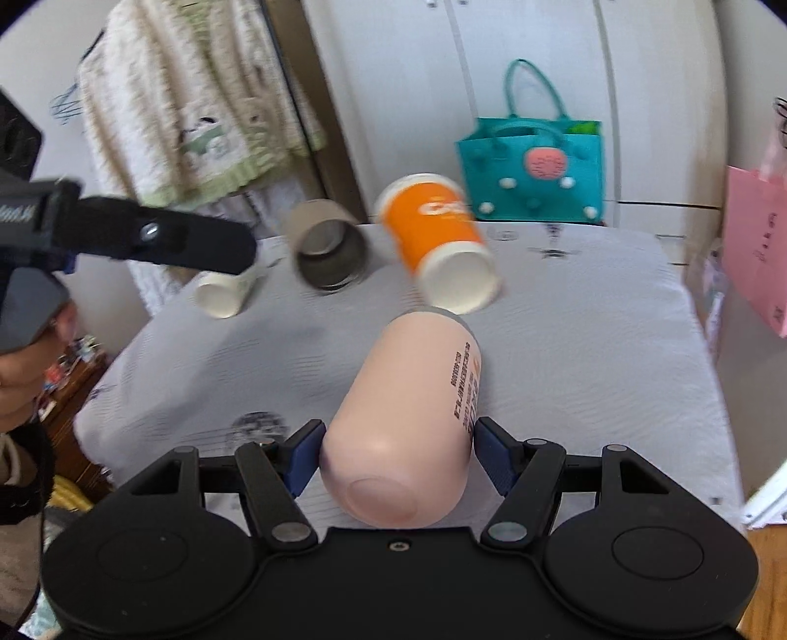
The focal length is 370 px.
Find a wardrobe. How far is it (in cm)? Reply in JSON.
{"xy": [413, 72], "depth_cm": 70.7}
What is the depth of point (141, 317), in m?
1.302
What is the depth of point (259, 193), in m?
0.987
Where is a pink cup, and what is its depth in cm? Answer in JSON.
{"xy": [394, 459], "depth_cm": 11.2}
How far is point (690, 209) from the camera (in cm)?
70.8
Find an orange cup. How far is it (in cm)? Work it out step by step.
Position in the image: (424, 212)
Edge pixels: (405, 264), (475, 223)
Size in the image = sqrt((475 - 405)**2 + (264 - 223)**2) = 81 px
Physical size ~ 6.6 cm
Distance = focal length * physical size / size in the image = 370 * 6.6 / 81 = 30.1 cm
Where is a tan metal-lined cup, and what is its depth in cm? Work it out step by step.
Position in the image: (329, 247)
Edge pixels: (293, 260), (358, 227)
Size in the image = sqrt((358 - 293)**2 + (260 - 227)**2) = 73 px
Physical size ~ 6.9 cm
Distance = focal length * physical size / size in the image = 370 * 6.9 / 73 = 35.0 cm
